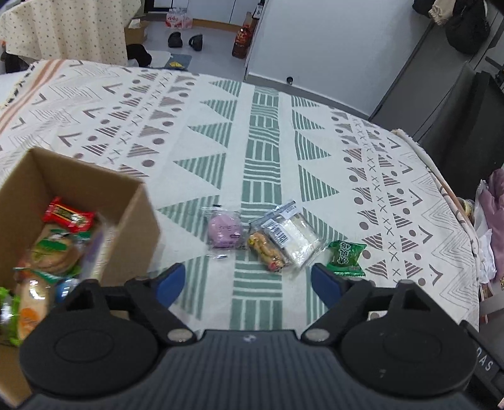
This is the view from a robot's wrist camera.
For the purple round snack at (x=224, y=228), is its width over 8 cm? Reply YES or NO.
NO

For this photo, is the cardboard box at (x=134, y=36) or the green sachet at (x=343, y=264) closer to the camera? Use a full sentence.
In this photo, of the cardboard box at (x=134, y=36) and the green sachet at (x=343, y=264), the one closer to the camera is the green sachet.

